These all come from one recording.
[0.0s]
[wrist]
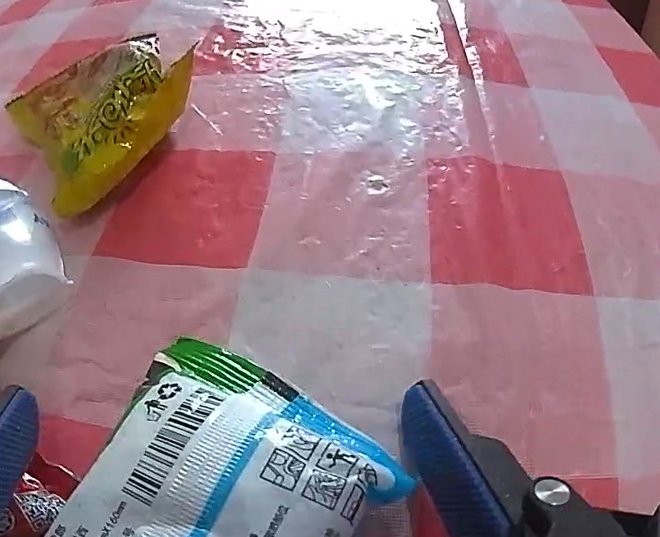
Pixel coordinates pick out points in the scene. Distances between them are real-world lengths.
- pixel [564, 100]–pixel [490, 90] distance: 3.7 centimetres
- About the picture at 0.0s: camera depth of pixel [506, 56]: 22.8 centimetres
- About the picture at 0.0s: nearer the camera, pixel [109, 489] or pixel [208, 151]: pixel [109, 489]
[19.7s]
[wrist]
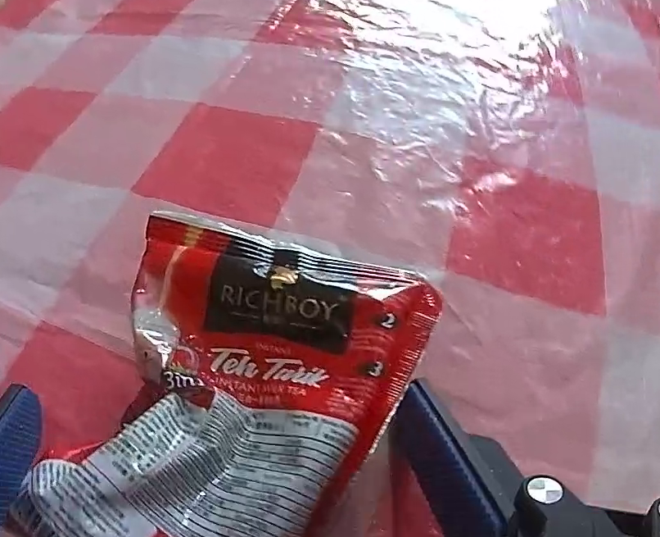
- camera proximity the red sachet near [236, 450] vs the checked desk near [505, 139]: the red sachet
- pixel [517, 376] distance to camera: 13.1 centimetres
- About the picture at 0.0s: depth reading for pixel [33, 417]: 9.9 centimetres
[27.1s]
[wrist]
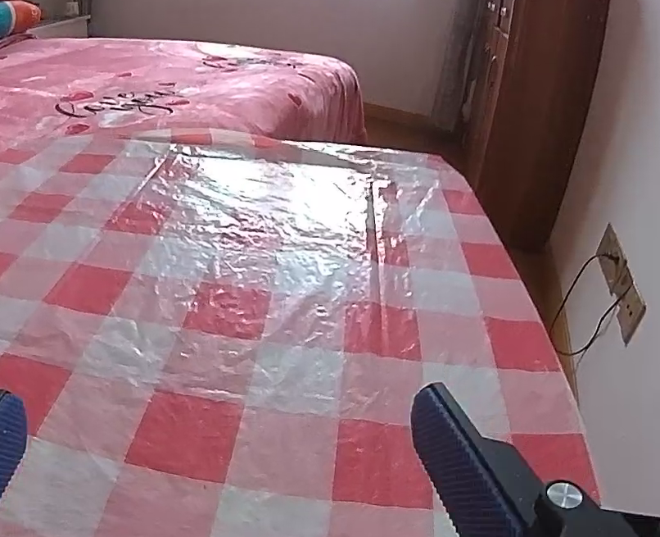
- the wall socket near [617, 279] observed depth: 99.3 centimetres
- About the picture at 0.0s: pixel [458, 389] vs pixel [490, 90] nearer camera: pixel [458, 389]
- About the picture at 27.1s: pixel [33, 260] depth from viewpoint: 36.8 centimetres
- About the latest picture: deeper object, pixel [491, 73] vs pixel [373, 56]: pixel [373, 56]
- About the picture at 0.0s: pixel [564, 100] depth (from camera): 20.6 centimetres
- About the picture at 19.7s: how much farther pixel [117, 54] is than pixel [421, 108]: 3.3 centimetres
